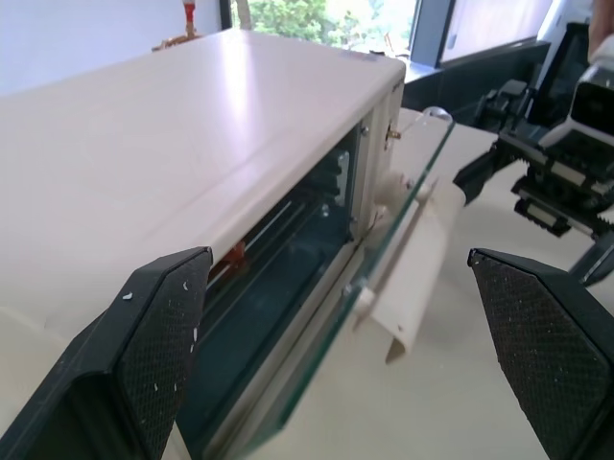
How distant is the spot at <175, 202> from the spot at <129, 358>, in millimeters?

~102mm

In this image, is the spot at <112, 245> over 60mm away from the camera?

yes

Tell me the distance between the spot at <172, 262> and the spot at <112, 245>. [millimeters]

~61mm

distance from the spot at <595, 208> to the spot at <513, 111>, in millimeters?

~997mm

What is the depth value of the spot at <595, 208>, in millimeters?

~229mm

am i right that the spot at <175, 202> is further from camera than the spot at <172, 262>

yes

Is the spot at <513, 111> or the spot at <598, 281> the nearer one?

the spot at <598, 281>

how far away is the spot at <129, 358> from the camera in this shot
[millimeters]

~61mm

